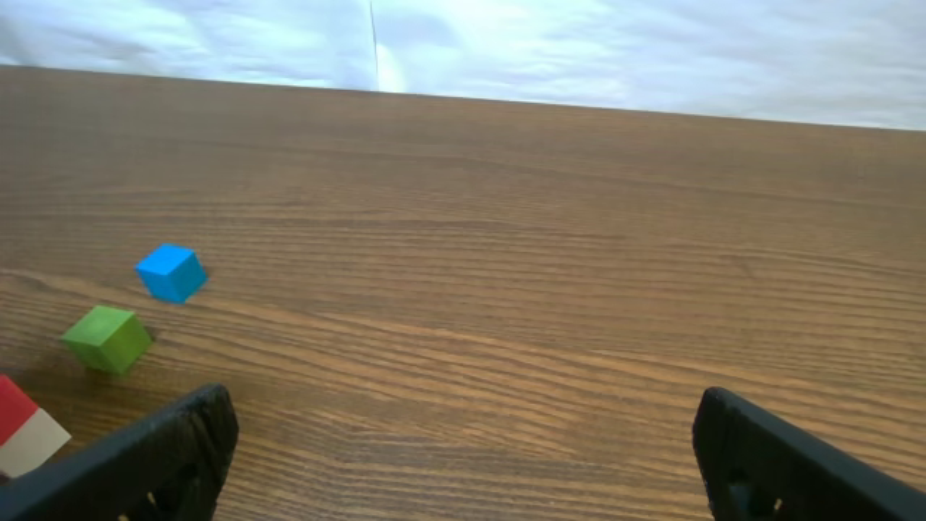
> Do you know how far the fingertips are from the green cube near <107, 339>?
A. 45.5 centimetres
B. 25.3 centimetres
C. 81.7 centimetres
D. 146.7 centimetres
B. 25.3 centimetres
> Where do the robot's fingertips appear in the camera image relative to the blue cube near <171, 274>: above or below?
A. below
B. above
A. below
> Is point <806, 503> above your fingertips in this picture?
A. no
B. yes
A. no
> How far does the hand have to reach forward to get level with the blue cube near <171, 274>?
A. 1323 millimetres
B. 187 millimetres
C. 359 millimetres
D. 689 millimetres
B. 187 millimetres
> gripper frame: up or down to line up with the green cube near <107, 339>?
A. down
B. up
A. down
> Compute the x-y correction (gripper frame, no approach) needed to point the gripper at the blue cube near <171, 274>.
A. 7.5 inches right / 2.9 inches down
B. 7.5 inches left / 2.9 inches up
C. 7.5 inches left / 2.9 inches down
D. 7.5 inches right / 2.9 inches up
C. 7.5 inches left / 2.9 inches down
